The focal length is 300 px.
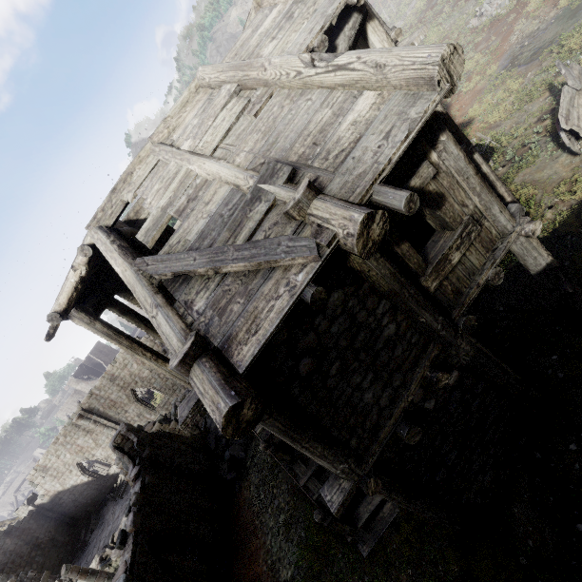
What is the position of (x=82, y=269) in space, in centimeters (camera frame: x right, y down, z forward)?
(-520, -53, 750)

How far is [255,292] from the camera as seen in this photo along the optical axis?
391 cm

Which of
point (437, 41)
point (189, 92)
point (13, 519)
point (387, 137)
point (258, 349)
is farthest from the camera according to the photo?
point (13, 519)

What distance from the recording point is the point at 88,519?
28.4 m

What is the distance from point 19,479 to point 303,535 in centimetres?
8242

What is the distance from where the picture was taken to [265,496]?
11.9 metres

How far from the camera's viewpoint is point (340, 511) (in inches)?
189

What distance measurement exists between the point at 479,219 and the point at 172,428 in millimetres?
20575

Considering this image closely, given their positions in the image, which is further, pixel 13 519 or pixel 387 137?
pixel 13 519

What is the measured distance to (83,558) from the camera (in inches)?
948

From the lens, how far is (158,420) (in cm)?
1956

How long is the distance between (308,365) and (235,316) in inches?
49.4

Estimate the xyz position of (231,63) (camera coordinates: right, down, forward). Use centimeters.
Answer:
(-124, -473, 635)

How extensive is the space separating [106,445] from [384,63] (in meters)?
34.7

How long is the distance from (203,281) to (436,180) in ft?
12.8

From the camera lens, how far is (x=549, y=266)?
5.70 metres

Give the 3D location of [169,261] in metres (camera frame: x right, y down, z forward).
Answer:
(-1.97, -0.47, 4.91)

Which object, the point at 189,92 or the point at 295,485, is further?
the point at 295,485

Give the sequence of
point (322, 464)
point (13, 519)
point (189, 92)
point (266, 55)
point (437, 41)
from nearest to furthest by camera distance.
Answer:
1. point (322, 464)
2. point (266, 55)
3. point (189, 92)
4. point (437, 41)
5. point (13, 519)

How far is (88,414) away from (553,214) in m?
33.3

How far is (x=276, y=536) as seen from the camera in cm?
1039

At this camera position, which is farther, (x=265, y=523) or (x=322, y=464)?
(x=265, y=523)

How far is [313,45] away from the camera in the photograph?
5752 mm
